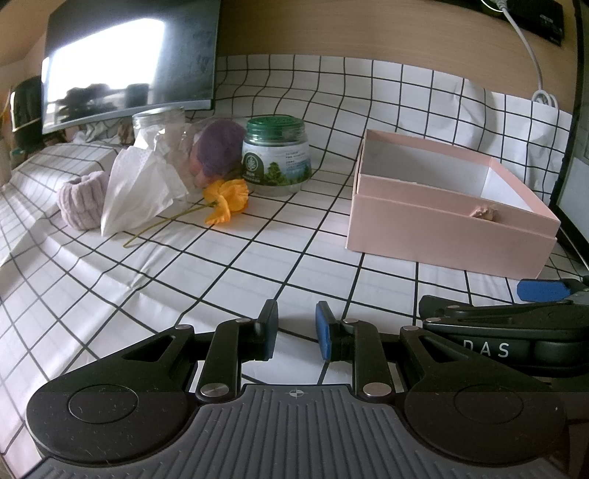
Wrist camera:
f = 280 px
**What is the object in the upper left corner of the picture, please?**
A monitor or screen

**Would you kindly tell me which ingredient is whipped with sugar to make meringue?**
Egg whites

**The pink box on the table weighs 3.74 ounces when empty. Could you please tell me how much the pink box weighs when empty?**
3.74 ounces

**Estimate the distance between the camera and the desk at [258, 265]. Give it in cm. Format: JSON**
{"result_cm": 21.4}

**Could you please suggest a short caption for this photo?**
Gripper facing a cluttered checked tabletop

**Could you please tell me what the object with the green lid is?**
It is a jar with a label on its side.

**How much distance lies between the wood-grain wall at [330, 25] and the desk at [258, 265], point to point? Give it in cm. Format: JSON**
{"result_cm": 41.0}

